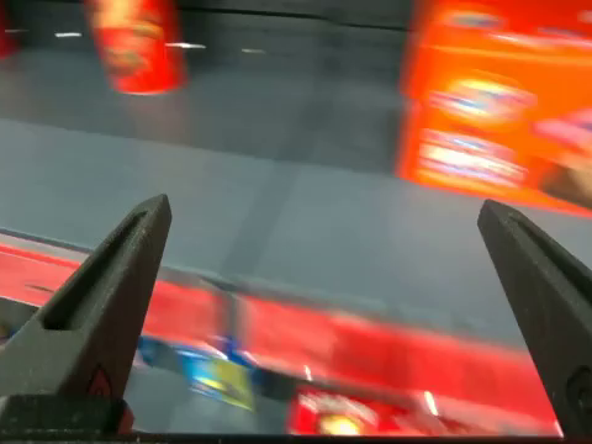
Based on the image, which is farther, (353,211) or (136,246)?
(353,211)

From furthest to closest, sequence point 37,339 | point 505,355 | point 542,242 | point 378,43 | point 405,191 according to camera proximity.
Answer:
1. point 378,43
2. point 405,191
3. point 505,355
4. point 542,242
5. point 37,339

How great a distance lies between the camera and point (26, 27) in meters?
0.46

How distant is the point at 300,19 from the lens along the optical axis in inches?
14.11

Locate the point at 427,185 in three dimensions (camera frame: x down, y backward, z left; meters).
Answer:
(-0.024, -0.266, -0.087)

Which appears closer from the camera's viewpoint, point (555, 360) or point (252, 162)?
point (555, 360)

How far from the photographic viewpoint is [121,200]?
0.877ft

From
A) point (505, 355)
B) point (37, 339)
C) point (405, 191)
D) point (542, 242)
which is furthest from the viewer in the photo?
point (405, 191)

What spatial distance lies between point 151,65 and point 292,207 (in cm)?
20.0

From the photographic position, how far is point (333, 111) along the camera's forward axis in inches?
13.21

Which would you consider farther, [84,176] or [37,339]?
[84,176]

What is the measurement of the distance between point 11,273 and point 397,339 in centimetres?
24.2

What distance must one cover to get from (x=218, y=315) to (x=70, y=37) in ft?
1.32

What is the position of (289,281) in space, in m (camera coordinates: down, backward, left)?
(0.032, -0.216, 0.004)

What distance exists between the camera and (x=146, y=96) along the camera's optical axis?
36.8cm

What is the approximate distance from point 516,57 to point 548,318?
158mm

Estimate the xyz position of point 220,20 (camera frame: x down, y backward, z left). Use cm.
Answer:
(-19.2, -38.1, 7.2)

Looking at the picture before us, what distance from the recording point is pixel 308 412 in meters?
0.43

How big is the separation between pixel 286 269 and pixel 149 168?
13.8 centimetres

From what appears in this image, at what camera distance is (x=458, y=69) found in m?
0.21

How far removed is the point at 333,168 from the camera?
28.3 cm

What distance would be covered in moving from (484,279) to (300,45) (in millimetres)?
271

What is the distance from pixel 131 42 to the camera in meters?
0.33
